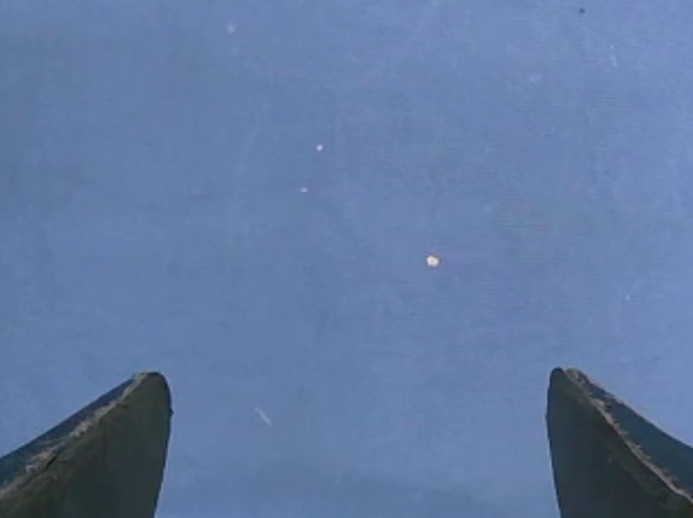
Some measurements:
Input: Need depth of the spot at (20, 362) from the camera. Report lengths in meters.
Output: 0.248 meters.
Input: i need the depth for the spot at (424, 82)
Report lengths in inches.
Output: 9.9 inches.
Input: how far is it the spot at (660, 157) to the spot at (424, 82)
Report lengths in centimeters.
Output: 8.1 centimeters.
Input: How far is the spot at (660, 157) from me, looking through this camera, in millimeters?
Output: 267 millimeters.
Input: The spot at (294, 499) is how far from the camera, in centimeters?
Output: 27.1 centimeters.
